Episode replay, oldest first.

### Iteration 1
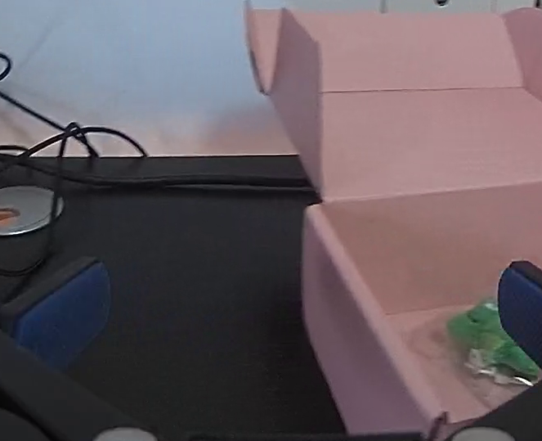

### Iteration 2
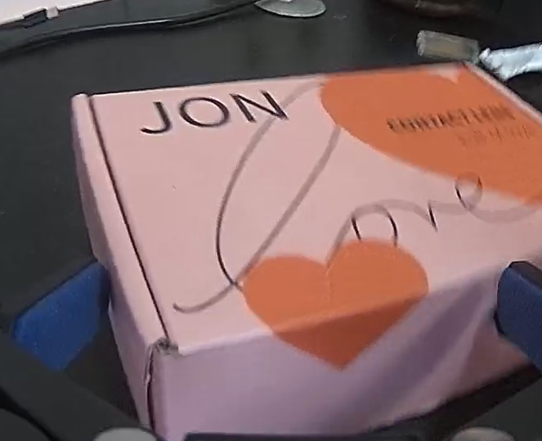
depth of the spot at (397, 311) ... 14.4 cm
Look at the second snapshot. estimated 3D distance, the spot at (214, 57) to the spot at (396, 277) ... 26.6 cm
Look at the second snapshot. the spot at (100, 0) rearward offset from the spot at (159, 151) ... 25.2 cm
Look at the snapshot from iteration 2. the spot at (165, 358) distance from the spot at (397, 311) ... 5.6 cm
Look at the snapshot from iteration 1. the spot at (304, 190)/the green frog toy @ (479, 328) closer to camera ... the green frog toy @ (479, 328)
